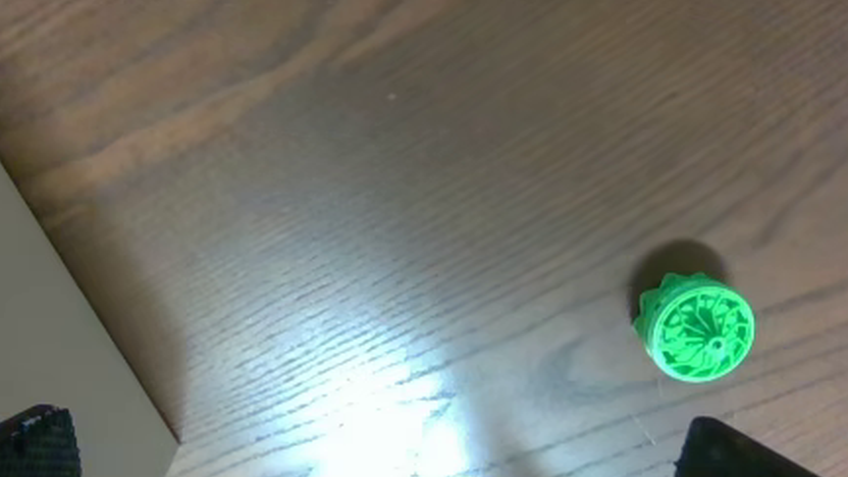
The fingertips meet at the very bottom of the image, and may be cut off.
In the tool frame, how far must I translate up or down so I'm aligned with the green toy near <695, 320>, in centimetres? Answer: down: 9.8
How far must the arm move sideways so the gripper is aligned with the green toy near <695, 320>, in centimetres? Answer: right: 15.8
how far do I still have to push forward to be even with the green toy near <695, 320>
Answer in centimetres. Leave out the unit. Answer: 19.2
